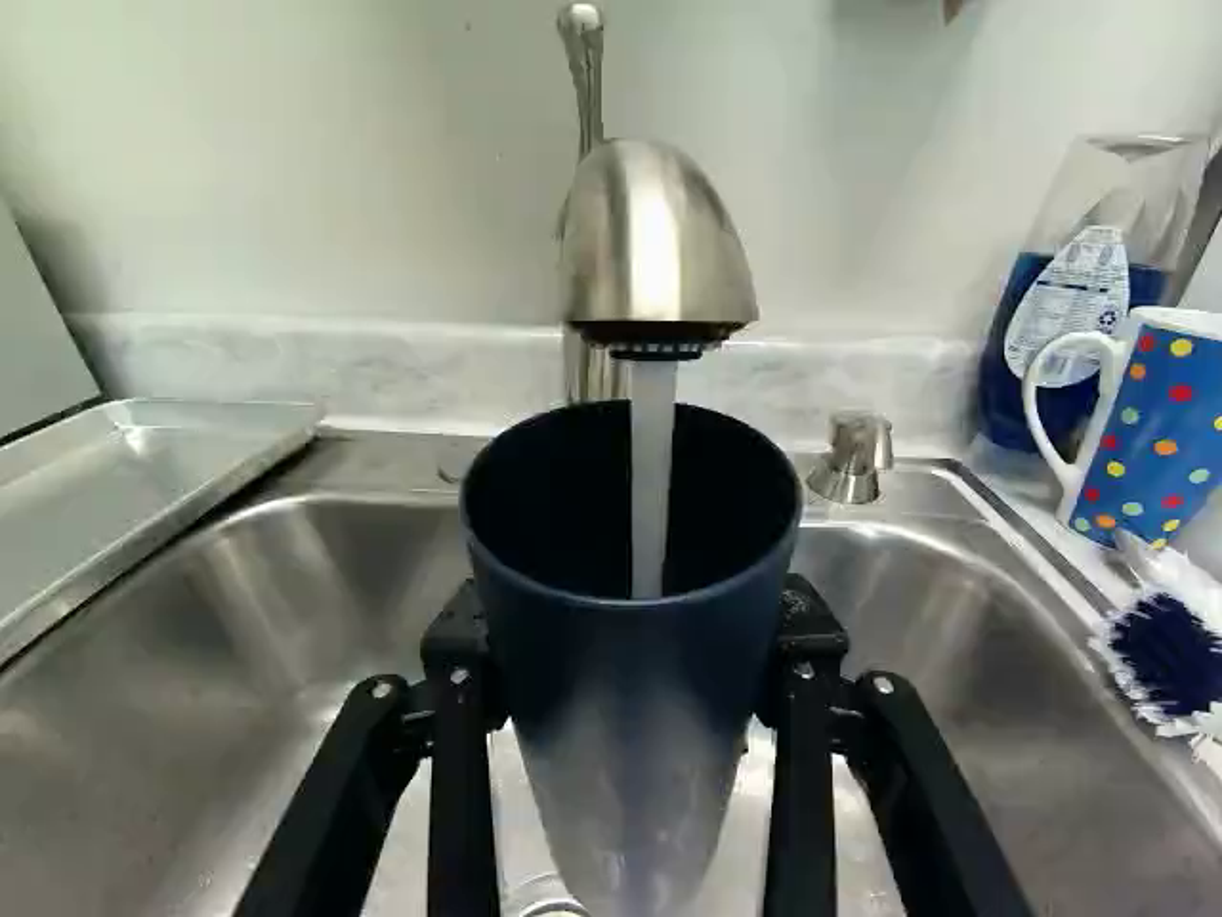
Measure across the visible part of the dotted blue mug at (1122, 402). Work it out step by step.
True size ~ 12.8 cm
Edge pixels: (1122, 323), (1122, 528)
Apparent size = 528 - 323 = 205 px
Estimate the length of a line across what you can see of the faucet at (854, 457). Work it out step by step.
True size ~ 6.7 cm
Edge pixels: (838, 501), (872, 414)
Apparent size = sqrt((872 - 838)**2 + (501 - 414)**2) = 93 px
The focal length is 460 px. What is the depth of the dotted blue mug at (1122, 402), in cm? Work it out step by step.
Depth = focal length * true size / apparent size = 460 * 12.8 / 205 = 28.7 cm
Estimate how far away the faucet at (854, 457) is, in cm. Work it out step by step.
Depth = focal length * true size / apparent size = 460 * 6.7 / 93 = 33.1 cm
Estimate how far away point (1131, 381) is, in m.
0.262
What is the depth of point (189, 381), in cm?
44.0
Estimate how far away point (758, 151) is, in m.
0.342
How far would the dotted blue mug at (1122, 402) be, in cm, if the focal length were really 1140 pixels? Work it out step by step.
Depth = focal length * true size / apparent size = 1140 * 12.8 / 205 = 71.2 cm
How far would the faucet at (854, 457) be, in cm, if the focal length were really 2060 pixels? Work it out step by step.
Depth = focal length * true size / apparent size = 2060 * 6.7 / 93 = 148.4 cm
